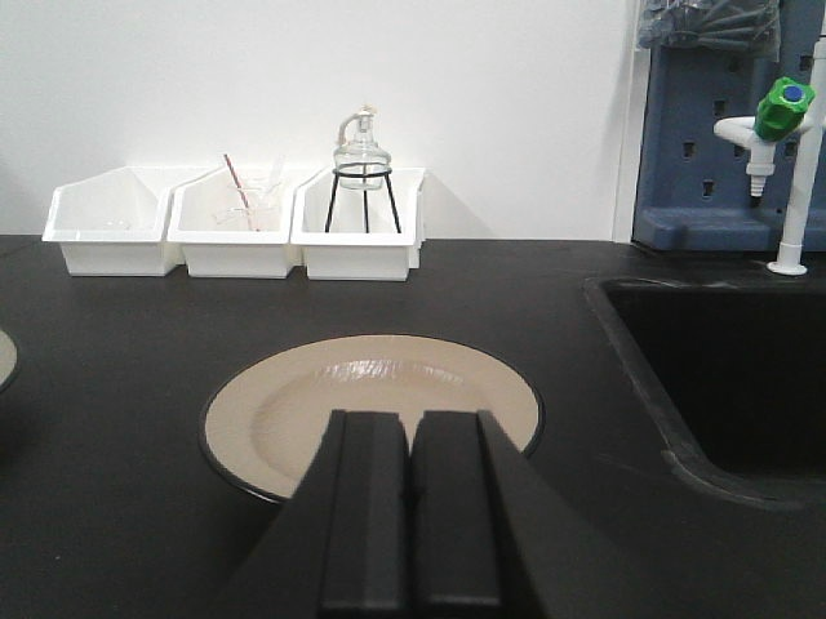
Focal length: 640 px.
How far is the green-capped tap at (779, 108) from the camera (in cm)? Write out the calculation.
Physical size: about 3.9 cm
Endpoints: (762, 100), (801, 120)
Apparent size = sqrt((801 - 762)^2 + (120 - 100)^2) = 44 px
Distance = focal length * physical size / apparent size = 640 * 3.9 / 44 = 56.7 cm
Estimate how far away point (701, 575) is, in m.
0.34
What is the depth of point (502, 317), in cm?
68.9
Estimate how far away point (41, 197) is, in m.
1.04
